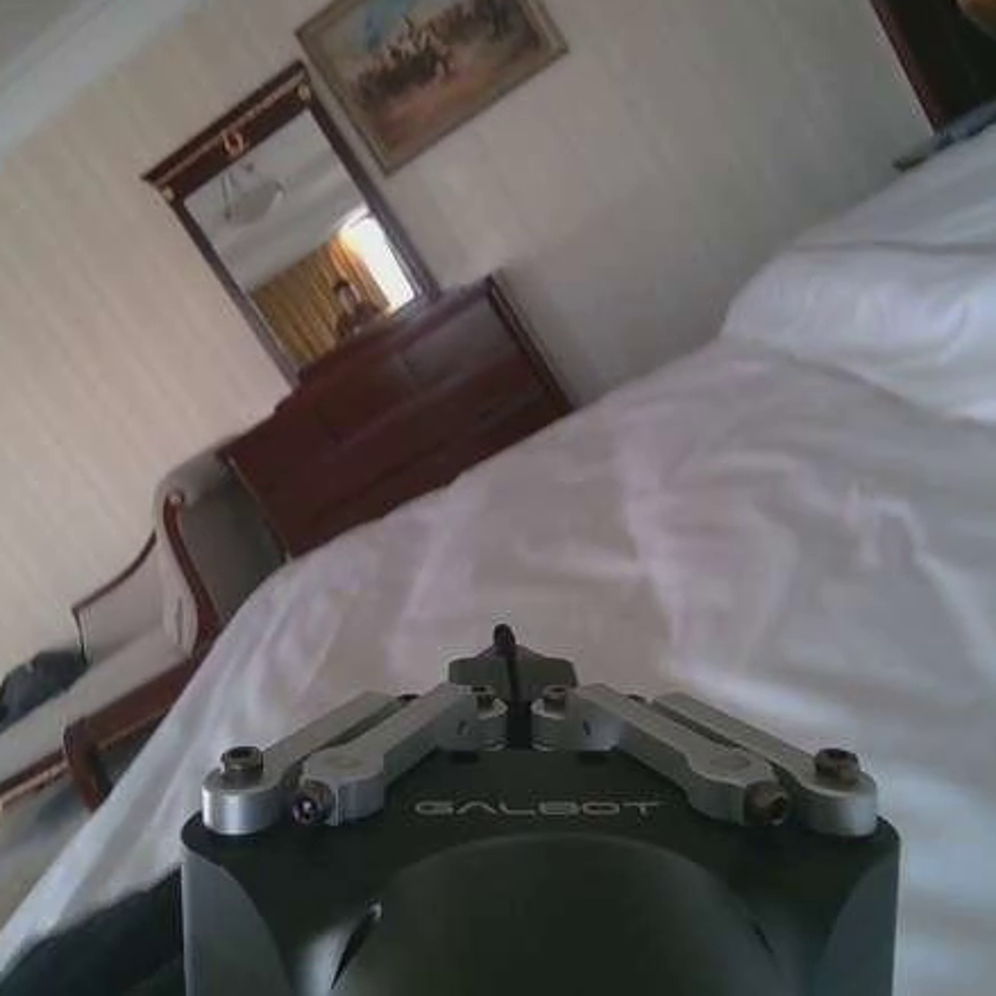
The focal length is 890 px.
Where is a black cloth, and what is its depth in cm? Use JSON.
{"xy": [48, 672], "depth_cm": 362.5}
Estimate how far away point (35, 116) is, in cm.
337.2
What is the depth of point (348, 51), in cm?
322.2
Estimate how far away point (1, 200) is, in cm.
348.0
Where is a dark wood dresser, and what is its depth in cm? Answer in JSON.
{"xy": [445, 384], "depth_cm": 305.2}
